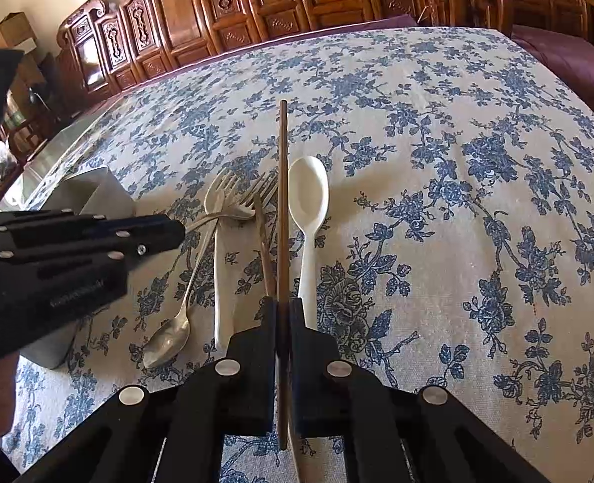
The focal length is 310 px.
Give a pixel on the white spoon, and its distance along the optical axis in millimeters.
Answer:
[309,194], 225 millimeters

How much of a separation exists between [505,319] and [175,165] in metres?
0.349

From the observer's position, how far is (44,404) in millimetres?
167

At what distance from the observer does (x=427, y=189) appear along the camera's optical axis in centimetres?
21.3

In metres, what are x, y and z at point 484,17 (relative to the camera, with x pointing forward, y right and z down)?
(0.553, 0.527, -0.603)

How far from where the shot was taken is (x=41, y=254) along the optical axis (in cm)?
8.8

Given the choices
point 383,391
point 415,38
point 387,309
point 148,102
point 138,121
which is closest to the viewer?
point 383,391

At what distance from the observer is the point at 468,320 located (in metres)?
0.147

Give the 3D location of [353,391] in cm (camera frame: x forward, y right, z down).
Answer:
(7.0, 1.5, 3.8)

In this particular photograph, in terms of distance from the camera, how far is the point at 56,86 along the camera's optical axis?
1381mm

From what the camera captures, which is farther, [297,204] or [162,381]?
[297,204]

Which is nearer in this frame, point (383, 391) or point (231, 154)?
point (383, 391)

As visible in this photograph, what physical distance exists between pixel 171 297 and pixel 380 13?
1.243 meters

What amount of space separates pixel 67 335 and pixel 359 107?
0.366m

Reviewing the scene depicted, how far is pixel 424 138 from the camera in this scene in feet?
0.824

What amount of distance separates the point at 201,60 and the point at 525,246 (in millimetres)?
1471

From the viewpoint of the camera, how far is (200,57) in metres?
1.200

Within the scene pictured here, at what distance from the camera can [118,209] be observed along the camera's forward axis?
0.271 metres
